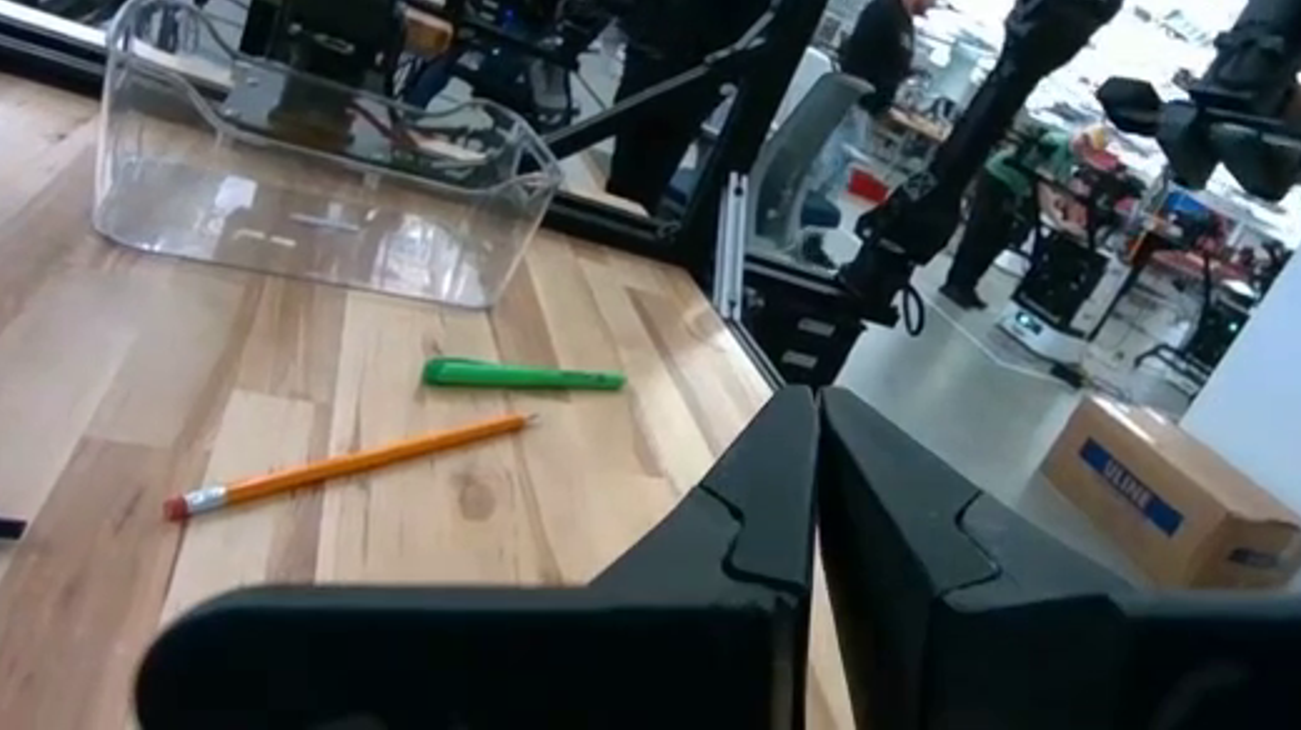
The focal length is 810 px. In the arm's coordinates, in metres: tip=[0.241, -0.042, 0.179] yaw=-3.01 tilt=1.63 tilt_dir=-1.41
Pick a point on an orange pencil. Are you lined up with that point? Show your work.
Orange pencil: at (293, 478)
Where the gripper would land, going straight down: below the image
Error right in the image ≈ -0.137 m
Error up in the image ≈ 0.200 m
Image right, in the arm's axes = (cos(yaw), sin(yaw)) = (cos(-3.01), sin(-3.01)) = (-0.991, -0.131)
Image up, in the arm's axes = (-sin(yaw), cos(yaw)) = (0.131, -0.991)
Move = error right · image right + error up · image up = -0.137 · (-0.991, -0.131) + 0.200 · (0.131, -0.991) = (0.162, -0.180) m
New position = tip + move = (0.241, -0.042) + (0.162, -0.180) = (0.403, -0.222) m
Distance to move = √(0.162² + (-0.180)²) = 0.242 m
Lined up (within 0.02 m)? 0.242 ≥ 0.02, so no
